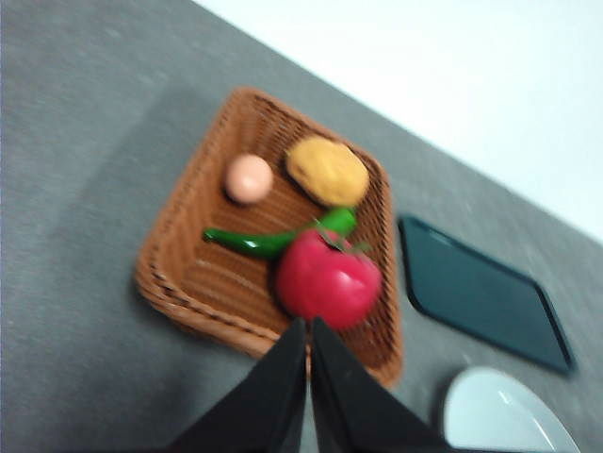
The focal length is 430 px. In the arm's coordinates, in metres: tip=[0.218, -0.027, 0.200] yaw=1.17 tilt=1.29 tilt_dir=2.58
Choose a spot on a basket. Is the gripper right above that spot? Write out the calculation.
Basket: at (199, 274)
Going straight down, the gripper lands: below the image
Offset right in the image ≈ -0.008 m
Offset up in the image ≈ 0.157 m
Image right, in the arm's axes = (cos(yaw), sin(yaw)) = (cos(1.17), sin(1.17)) = (0.390, 0.921)
Image up, in the arm's axes = (-sin(yaw), cos(yaw)) = (-0.921, 0.390)
Move = offset right * image right + offset up * image up = -0.008 * (0.390, 0.921) + 0.157 * (-0.921, 0.390) = (-0.148, 0.054) m
Target = tip + move = (0.218, -0.027) + (-0.148, 0.054) = (0.070, 0.027) m
Distance to move = sqrt((-0.148)^2 + 0.054^2) = 0.158 m
Lined up (within 0.02 m)? 0.158 >= 0.02, so no
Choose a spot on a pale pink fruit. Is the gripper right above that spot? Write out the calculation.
Pale pink fruit: at (249, 176)
Going straight down, the gripper lands: below the image
Offset right in the image ≈ 0.003 m
Offset up in the image ≈ 0.244 m
Image right, in the arm's axes = (cos(yaw), sin(yaw)) = (cos(1.17), sin(1.17)) = (0.390, 0.921)
Image up, in the arm's axes = (-sin(yaw), cos(yaw)) = (-0.921, 0.390)
Move = offset right * image right + offset up * image up = 0.003 * (0.390, 0.921) + 0.244 * (-0.921, 0.390) = (-0.224, 0.098) m
Target = tip + move = (0.218, -0.027) + (-0.224, 0.098) = (-0.006, 0.071) m
Distance to move = sqrt((-0.224)^2 + 0.098^2) = 0.244 m
Lined up (within 0.02 m)? 0.244 >= 0.02, so no
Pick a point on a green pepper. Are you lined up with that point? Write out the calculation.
Green pepper: at (274, 237)
Going straight down, the gripper lands: below the image
Offset right in the image ≈ 0.040 m
Offset up in the image ≈ 0.203 m
Image right, in the arm's axes = (cos(yaw), sin(yaw)) = (cos(1.17), sin(1.17)) = (0.390, 0.921)
Image up, in the arm's axes = (-sin(yaw), cos(yaw)) = (-0.921, 0.390)
Move = offset right * image right + offset up * image up = 0.040 * (0.390, 0.921) + 0.203 * (-0.921, 0.390) = (-0.171, 0.116) m
Target = tip + move = (0.218, -0.027) + (-0.171, 0.116) = (0.047, 0.089) m
Distance to move = sqrt((-0.171)^2 + 0.116^2) = 0.207 m
Lined up (within 0.02 m)? 0.207 >= 0.02, so no
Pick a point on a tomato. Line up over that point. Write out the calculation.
Tomato: at (326, 281)
Going straight down, the gripper lands: below the image
Offset right in the image ≈ 0.068 m
Offset up in the image ≈ 0.133 m
Image right, in the arm's axes = (cos(yaw), sin(yaw)) = (cos(1.17), sin(1.17)) = (0.390, 0.921)
Image up, in the arm's axes = (-sin(yaw), cos(yaw)) = (-0.921, 0.390)
Move = offset right * image right + offset up * image up = 0.068 * (0.390, 0.921) + 0.133 * (-0.921, 0.390) = (-0.096, 0.114) m
Target = tip + move = (0.218, -0.027) + (-0.096, 0.114) = (0.122, 0.087) m
Distance to move = sqrt((-0.096)^2 + 0.114^2) = 0.149 m
Lined up already (within 0.02 m)? 0.149 >= 0.02, so no
